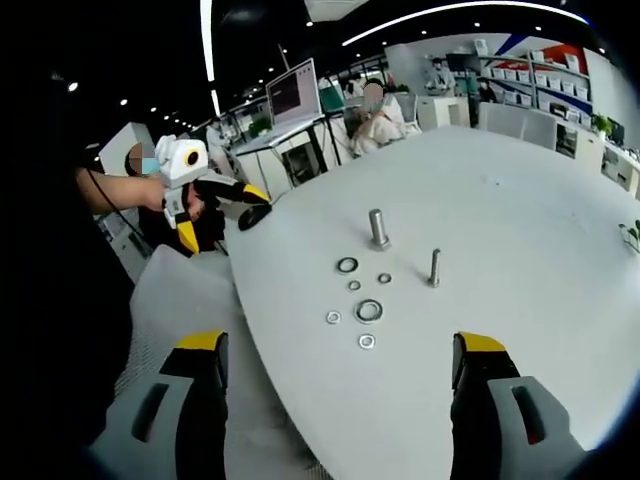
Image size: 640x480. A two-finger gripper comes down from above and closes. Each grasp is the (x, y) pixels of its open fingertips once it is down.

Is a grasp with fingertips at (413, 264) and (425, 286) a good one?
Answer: No

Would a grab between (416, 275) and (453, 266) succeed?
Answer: Yes

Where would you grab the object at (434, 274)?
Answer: [[416, 272], [452, 266]]

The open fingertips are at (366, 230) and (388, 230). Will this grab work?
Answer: Yes

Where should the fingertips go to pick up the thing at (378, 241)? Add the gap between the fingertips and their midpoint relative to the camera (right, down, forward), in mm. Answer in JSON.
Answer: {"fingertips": [[372, 238], [384, 220]], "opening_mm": 46, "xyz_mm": [78, -23, 314]}

